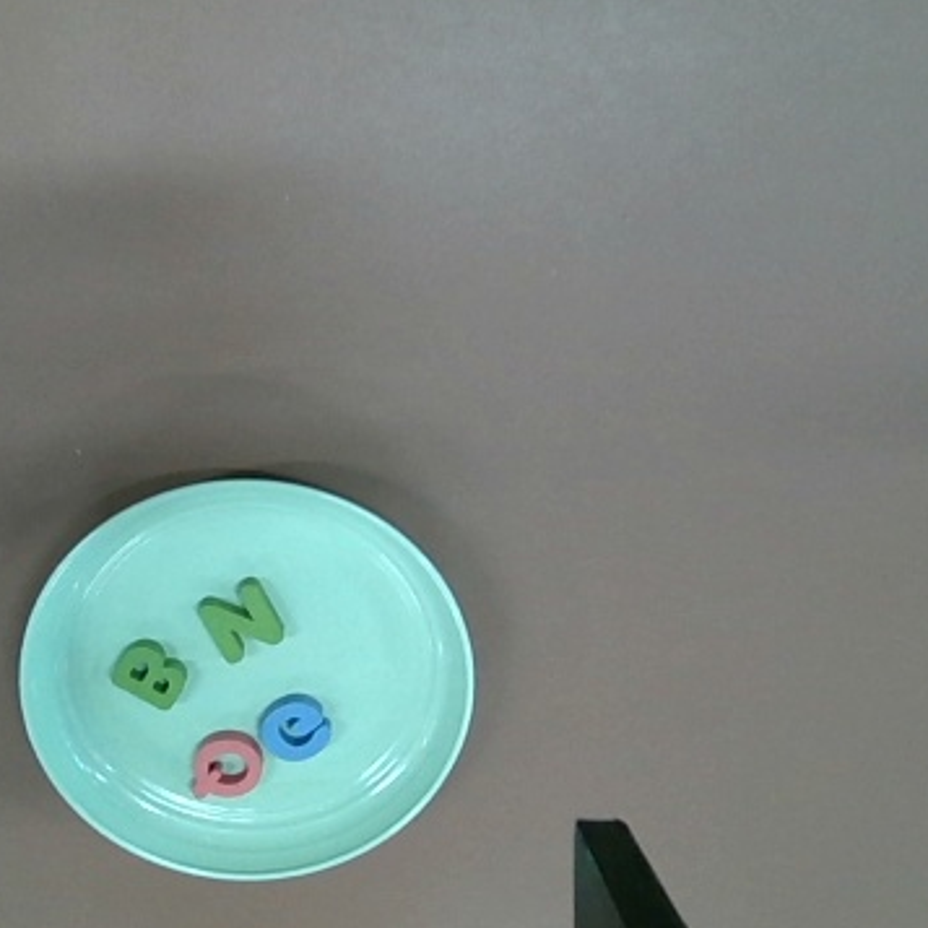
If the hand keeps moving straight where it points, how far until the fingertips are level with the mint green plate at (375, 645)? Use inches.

11.4

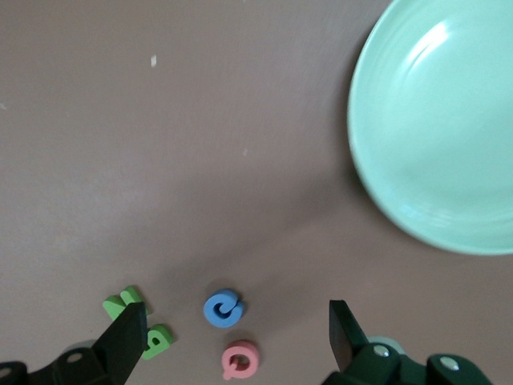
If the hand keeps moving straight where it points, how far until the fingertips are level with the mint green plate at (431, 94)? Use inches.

2.6

